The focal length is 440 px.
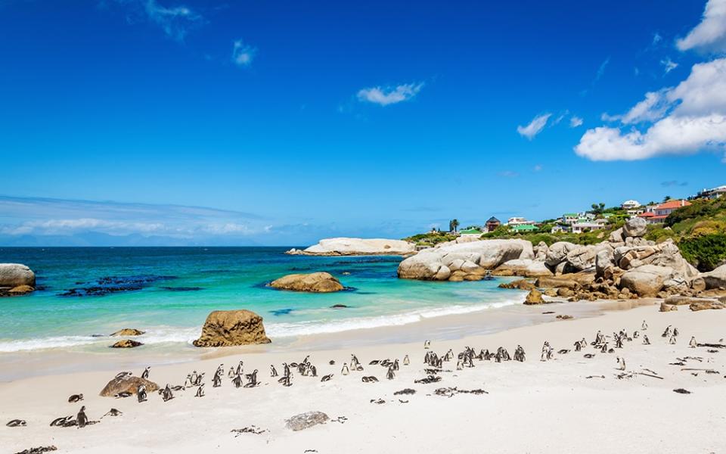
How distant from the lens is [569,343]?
16344 millimetres

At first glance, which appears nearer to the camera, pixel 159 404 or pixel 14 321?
pixel 159 404

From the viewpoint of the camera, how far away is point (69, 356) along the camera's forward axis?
15.4 metres

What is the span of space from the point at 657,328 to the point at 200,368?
18202 millimetres

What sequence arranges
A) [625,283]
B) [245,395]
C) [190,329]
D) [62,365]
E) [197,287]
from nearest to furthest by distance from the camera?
[245,395], [62,365], [190,329], [625,283], [197,287]

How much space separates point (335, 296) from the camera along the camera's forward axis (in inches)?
1268

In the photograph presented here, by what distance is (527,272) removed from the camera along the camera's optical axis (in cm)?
4588

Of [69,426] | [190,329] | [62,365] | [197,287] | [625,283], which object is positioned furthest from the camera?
[197,287]

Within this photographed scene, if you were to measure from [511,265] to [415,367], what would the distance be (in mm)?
39001

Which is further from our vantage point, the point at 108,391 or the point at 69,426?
the point at 108,391

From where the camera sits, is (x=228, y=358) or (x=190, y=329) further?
(x=190, y=329)

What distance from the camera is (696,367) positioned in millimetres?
12281

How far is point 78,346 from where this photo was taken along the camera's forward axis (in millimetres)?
16938

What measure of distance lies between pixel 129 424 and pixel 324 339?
9737mm

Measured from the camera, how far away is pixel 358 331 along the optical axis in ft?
65.4

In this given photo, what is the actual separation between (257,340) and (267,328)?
122 inches

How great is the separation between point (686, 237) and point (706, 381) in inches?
1448

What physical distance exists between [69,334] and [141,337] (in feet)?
11.2

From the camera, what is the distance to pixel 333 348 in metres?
16.6

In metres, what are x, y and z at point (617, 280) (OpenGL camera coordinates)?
(18.45, -3.87, -31.89)

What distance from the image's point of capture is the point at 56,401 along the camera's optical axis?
10.8 meters

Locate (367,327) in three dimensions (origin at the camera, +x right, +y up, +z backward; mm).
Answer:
(236, -4808, -21109)

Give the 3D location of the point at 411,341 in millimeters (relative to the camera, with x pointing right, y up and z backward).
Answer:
(1941, -4631, -17781)
